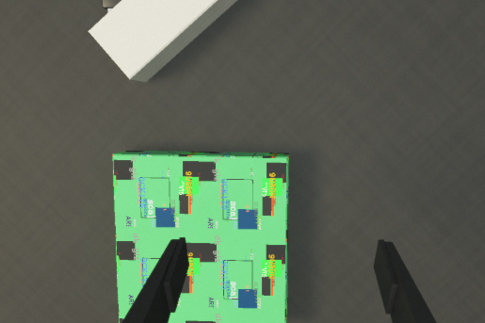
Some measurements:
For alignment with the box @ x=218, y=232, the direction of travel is left.
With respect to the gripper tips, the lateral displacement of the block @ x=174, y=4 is 2.4 in left.
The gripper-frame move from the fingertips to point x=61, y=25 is 5.6 in left, 1.9 in up and 5.9 in forward.
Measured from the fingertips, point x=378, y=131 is 5.1 in away.
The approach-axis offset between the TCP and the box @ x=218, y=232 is 3.0 in.
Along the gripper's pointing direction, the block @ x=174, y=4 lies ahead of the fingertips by 5.0 in.
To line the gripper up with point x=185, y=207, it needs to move 2.4 in left.
